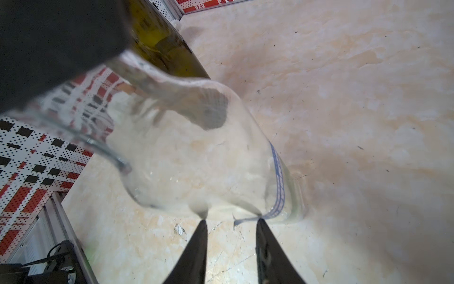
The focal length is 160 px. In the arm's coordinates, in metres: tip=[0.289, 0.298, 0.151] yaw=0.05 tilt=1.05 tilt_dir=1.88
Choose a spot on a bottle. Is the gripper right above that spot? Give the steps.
Bottle: at (159, 44)
Going straight down, the gripper lands at: (273, 236)
Offset right in the image ~ -0.083 m
Offset up in the image ~ 0.187 m
Image right, in the arm's axes = (cos(yaw), sin(yaw)) = (cos(0.05), sin(0.05)) = (0.999, 0.050)
Image up, in the arm's axes = (-sin(yaw), cos(yaw)) = (-0.050, 0.999)
Move = offset right * image right + offset up * image up = -0.083 * (0.999, 0.050) + 0.187 * (-0.050, 0.999) = (-0.092, 0.183) m
New position = tip + move = (0.289, 0.298) + (-0.092, 0.183) = (0.197, 0.481) m
Length of the move = sqrt((-0.092)**2 + 0.183**2) = 0.205 m
Lined up (within 0.02 m)? 0.205 >= 0.02, so no
